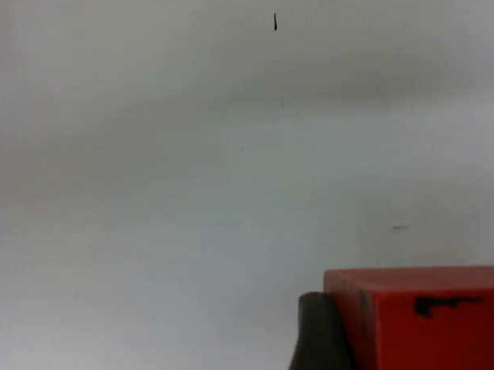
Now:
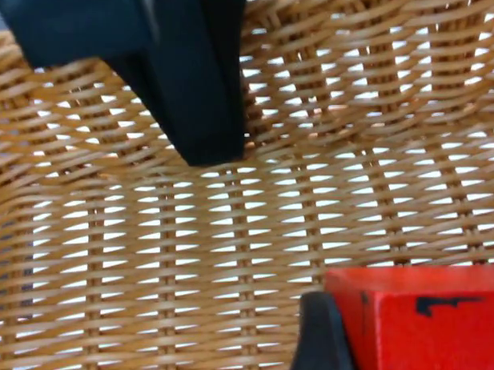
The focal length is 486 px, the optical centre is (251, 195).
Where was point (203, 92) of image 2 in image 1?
out of view
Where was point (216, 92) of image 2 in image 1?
out of view
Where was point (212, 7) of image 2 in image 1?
out of view
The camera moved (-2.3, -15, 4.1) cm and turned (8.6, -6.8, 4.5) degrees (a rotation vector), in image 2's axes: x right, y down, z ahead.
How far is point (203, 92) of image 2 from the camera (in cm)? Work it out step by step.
Match in image 1: out of view, so can't triangulate
Depth ≈ 14.3 cm
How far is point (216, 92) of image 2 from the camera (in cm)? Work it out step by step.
Match in image 1: out of view, so can't triangulate
Depth ≈ 14.4 cm
